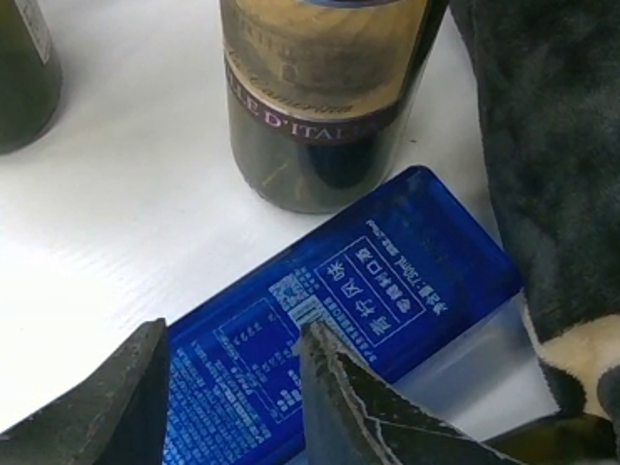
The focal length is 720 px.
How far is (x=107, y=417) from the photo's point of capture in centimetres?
8.9

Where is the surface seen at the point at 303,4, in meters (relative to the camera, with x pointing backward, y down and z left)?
(-0.195, -0.061, 0.002)

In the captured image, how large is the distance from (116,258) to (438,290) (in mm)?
143

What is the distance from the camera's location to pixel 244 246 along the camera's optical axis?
0.32 m

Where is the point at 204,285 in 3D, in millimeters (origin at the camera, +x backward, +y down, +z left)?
(-310, 23, 46)

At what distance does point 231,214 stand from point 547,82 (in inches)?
5.57

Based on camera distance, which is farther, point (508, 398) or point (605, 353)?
point (508, 398)

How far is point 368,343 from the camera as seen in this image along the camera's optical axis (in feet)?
0.80

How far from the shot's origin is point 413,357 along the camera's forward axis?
0.801 ft

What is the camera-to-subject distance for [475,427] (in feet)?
0.95

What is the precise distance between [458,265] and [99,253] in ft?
0.51

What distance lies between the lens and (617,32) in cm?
23.0

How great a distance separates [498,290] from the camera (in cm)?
25.7

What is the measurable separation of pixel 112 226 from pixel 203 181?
4.6 cm

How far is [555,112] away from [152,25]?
20.7cm

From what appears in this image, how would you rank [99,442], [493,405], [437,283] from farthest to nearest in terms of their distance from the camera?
[493,405] → [437,283] → [99,442]

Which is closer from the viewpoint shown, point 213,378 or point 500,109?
point 213,378

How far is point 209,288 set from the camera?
31.0 centimetres

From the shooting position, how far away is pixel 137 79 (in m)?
0.35

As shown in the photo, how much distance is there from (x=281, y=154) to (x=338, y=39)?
2.97 inches

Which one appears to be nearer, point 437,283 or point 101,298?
point 437,283

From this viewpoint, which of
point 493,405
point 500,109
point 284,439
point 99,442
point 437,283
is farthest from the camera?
point 493,405

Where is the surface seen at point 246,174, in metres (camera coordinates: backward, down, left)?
(-0.320, -0.025, 0.029)
